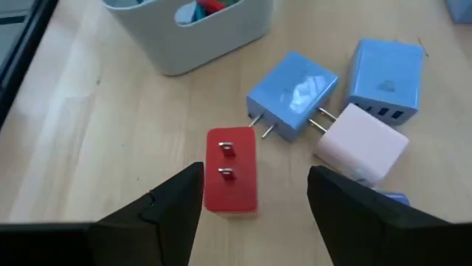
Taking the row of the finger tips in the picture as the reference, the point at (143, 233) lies below it.
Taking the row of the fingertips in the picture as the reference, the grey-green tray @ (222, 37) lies above it.
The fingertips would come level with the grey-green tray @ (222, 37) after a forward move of 12.5cm.
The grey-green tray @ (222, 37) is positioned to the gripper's left.
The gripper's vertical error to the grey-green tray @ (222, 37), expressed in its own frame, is 5.9cm up.
